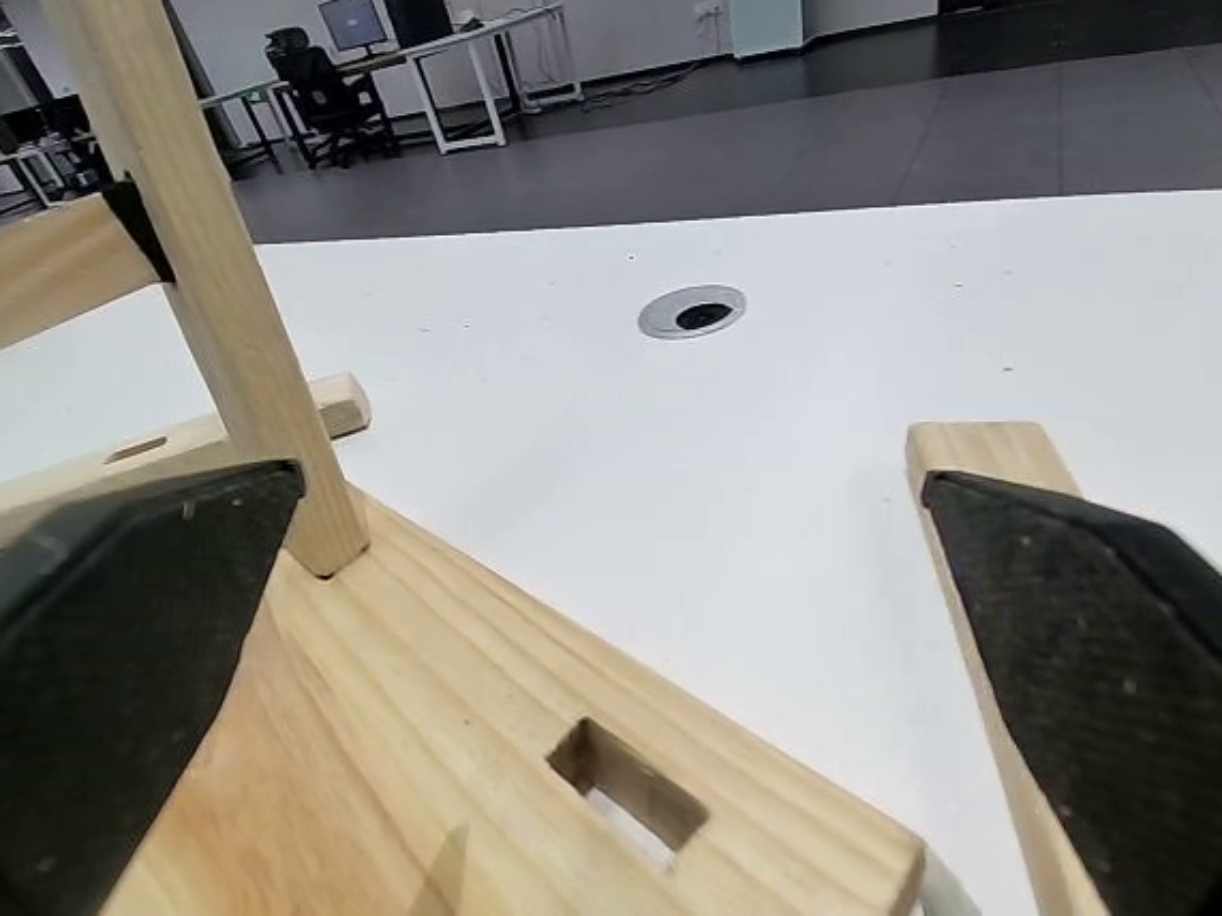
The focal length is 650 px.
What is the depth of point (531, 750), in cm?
14.2
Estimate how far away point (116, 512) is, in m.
0.065
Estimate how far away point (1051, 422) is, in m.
0.218
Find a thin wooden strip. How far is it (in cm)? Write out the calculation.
Pixel: (39, 272)
Edges: (4, 227), (48, 327)
Size in the image = √((48 - 4)² + (327 - 227)²) = 109 px
Physical size ≈ 2.5 cm
Distance = focal length · physical size / size in the image = 650 · 2.5 / 109 = 14.9 cm
